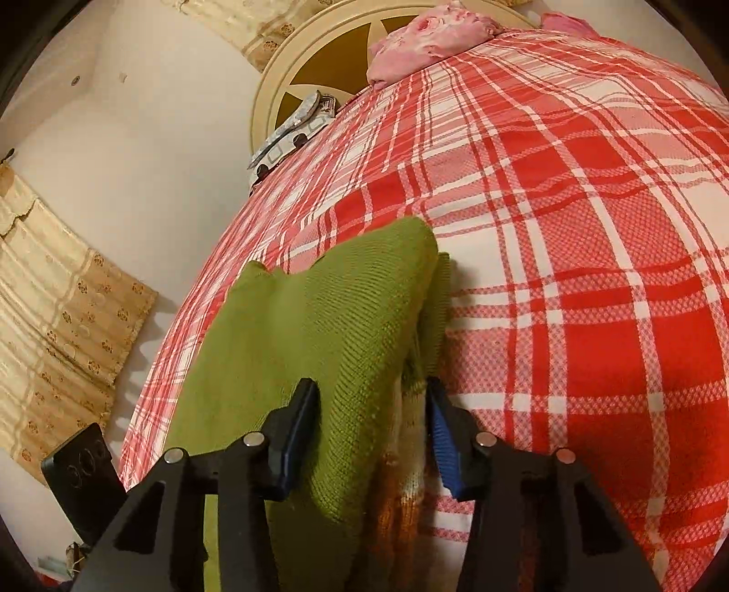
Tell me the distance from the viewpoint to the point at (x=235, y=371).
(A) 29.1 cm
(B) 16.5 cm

B

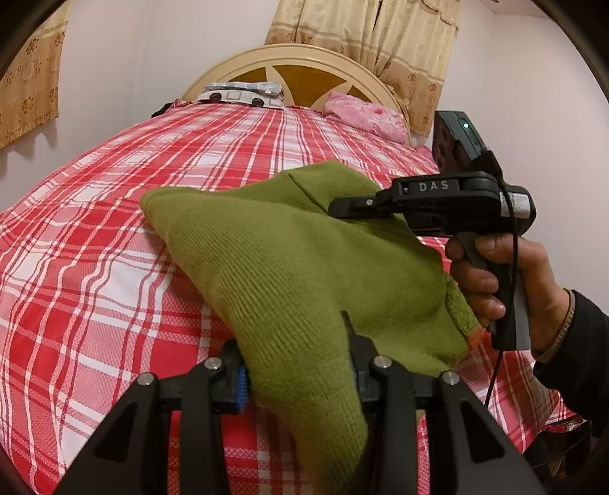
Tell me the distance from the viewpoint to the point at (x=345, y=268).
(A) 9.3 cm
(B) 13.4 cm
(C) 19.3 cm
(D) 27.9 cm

B

